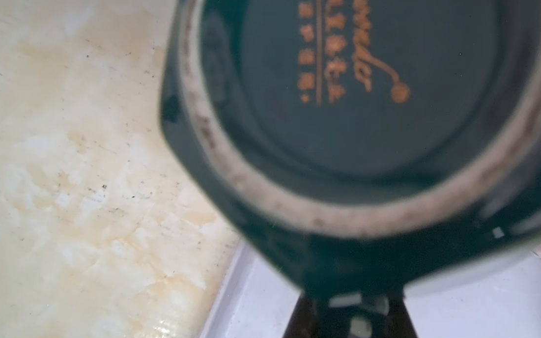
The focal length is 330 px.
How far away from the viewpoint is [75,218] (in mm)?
176

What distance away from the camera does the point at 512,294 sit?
0.14m

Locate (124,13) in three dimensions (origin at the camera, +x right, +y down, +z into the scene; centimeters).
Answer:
(-6.8, -7.1, 16.7)

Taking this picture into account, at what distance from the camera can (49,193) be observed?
0.583ft

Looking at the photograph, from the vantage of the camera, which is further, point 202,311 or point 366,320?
point 202,311

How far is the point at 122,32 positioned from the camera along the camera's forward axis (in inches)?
6.61

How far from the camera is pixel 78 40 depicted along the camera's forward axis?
0.565 ft

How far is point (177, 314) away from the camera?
168 mm

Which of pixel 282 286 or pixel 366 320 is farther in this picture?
pixel 282 286

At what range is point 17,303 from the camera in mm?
182

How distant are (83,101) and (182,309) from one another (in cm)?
9.9

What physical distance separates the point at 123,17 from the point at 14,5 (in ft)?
0.17

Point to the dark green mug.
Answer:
[378,62]

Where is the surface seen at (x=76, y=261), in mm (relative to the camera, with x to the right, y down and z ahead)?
(-82, 36, 177)

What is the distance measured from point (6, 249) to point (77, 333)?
0.155 ft

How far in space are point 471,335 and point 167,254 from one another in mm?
139

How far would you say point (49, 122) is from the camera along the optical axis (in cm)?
17.6

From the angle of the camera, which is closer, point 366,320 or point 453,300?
point 366,320
